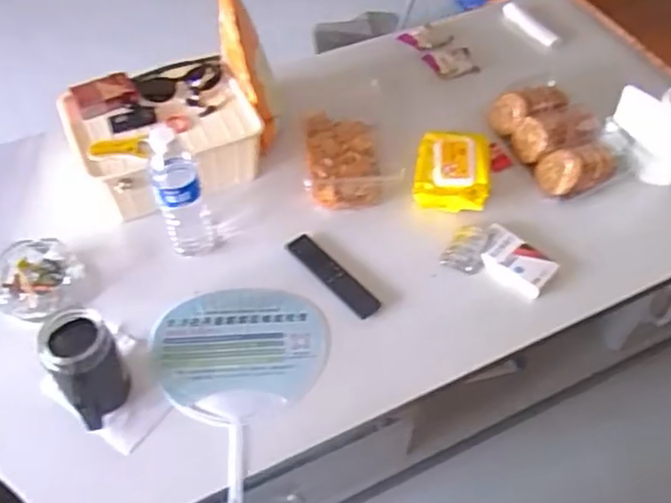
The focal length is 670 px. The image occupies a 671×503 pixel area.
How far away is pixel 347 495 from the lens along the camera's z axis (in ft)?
3.46

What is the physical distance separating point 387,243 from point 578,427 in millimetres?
618

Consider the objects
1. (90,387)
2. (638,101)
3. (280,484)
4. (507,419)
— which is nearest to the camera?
(90,387)

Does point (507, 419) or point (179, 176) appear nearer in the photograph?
point (179, 176)

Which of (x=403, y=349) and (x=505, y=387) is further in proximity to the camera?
(x=505, y=387)

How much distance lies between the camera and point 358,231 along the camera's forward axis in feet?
3.25

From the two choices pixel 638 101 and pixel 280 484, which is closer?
pixel 280 484

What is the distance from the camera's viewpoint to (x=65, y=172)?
40.14 inches

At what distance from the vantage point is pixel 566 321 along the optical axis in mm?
891

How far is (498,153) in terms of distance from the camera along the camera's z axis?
1.08 meters

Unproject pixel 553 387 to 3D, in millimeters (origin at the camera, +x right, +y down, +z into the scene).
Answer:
(386, 240, 1183)

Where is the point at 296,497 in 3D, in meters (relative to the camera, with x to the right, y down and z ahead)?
(-0.054, 0.339, 0.921)

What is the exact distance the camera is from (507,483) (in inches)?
48.95

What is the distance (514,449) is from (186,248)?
0.75 metres

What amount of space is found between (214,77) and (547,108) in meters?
0.53

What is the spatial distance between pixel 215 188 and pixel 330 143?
0.19 meters

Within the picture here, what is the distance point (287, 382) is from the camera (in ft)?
2.77

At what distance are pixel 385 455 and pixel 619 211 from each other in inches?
20.23

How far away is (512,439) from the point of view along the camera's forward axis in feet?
4.21

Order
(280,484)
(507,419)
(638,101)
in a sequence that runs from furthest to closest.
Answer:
1. (507,419)
2. (638,101)
3. (280,484)

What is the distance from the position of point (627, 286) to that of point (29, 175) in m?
0.88

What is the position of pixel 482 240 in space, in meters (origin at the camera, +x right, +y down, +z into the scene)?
(0.211, -0.016, 0.960)

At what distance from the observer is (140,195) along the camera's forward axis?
973 mm
